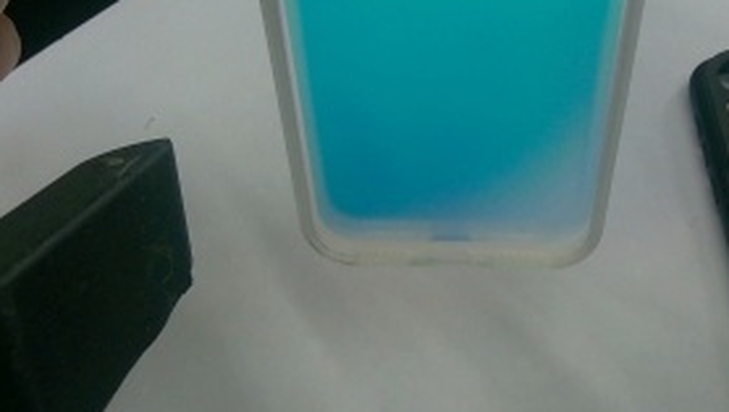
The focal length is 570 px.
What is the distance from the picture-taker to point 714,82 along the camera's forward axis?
19.8 centimetres

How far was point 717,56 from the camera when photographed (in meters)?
0.204

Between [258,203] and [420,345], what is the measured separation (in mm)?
107

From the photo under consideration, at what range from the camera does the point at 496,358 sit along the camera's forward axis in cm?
18.5

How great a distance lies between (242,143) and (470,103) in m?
0.190

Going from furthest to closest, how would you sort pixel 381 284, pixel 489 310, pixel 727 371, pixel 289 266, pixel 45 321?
pixel 289 266 > pixel 381 284 > pixel 489 310 > pixel 727 371 > pixel 45 321

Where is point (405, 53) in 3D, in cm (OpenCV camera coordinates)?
(0.9, -3.2, 11.6)

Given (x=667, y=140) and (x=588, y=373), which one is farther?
(x=667, y=140)

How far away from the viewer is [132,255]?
0.257ft

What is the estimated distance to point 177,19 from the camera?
0.387 m

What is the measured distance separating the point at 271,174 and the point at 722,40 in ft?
0.682

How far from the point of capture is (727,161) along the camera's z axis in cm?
18.0

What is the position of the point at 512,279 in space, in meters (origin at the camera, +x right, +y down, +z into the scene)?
(0.052, 0.026, 0.198)

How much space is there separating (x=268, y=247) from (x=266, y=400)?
64mm

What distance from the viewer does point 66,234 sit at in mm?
68

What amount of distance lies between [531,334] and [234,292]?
0.120m

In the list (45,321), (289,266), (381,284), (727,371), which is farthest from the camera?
(289,266)

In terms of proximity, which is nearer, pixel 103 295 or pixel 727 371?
pixel 103 295

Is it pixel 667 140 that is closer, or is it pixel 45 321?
pixel 45 321

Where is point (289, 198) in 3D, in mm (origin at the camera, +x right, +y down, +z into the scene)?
(-32, -4, 259)

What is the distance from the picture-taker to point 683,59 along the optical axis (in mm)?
225

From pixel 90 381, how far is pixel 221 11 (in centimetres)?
34.2

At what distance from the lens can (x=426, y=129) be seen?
0.129m
